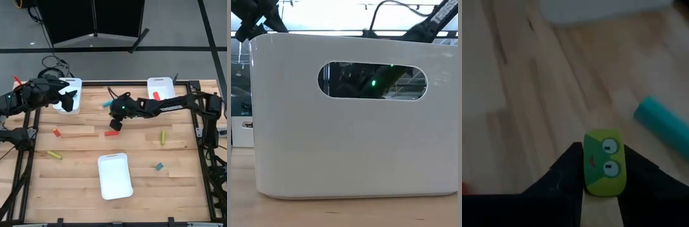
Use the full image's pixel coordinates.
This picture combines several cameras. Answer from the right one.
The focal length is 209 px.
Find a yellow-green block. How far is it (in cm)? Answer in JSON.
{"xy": [604, 153], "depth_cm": 7.8}
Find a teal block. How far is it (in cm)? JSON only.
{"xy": [679, 133], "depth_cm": 16.4}
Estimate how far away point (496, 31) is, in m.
0.236
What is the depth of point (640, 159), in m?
0.084
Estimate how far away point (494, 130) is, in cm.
18.2
